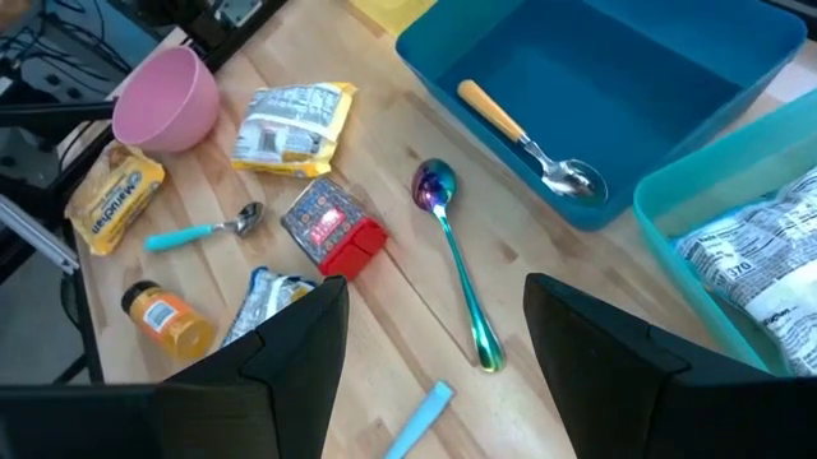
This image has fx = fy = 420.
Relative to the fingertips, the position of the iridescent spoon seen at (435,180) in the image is higher.
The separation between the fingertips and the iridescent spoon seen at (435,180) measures 0.278 m.
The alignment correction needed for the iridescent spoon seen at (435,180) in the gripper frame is 0.016 m to the right and 0.037 m down.
